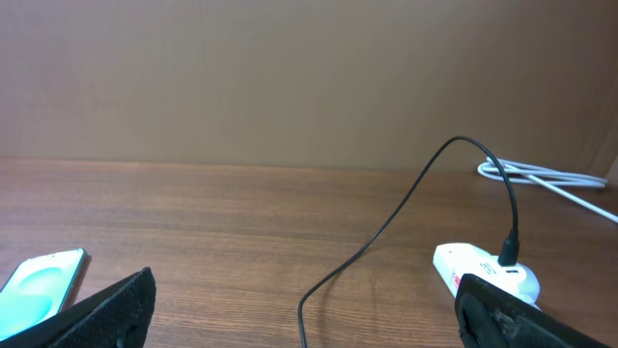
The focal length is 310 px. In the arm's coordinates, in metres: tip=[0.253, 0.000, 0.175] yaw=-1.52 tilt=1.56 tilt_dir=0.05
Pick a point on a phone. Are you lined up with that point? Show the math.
Phone: at (40, 289)
Spot straight below the gripper: below the picture
Gap right in the picture ≈ -0.281 m
Gap up in the picture ≈ 0.171 m
Picture right, in the arm's axes = (cos(yaw), sin(yaw)) = (cos(-1.52), sin(-1.52)) = (0.051, -0.999)
Picture up, in the arm's axes = (-sin(yaw), cos(yaw)) = (0.999, 0.051)
Move = gap right * picture right + gap up * picture up = -0.281 * (0.051, -0.999) + 0.171 * (0.999, 0.051) = (0.156, 0.289) m
New position = tip + move = (0.253, 0.000) + (0.156, 0.289) = (0.409, 0.289) m
Distance to move = sqrt(0.156^2 + 0.289^2) = 0.328 m
Lined up (within 0.02 m)? 0.328 >= 0.02, so no
